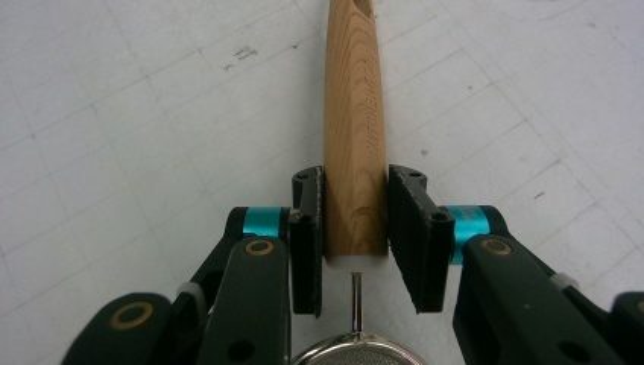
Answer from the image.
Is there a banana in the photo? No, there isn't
I need the depth offset of the surface at x=102, y=19 relative to the surface at x=344, y=123, please. 4.7cm
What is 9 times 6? 54
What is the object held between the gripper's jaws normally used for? Straining or sifting food
Estimate how far from the lens the surface at x=640, y=234 is. 11.7cm
Say how much deeper the surface at x=88, y=63 sits than the surface at x=96, y=266. 2.2cm
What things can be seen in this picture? A strainer with a wooden handle, the two black jaws of a gripper with teal parts, and a whitish surface with faint lines.
Tell me if the surface at x=555, y=90 is farther away than the wooden handle at x=353, y=130. Yes
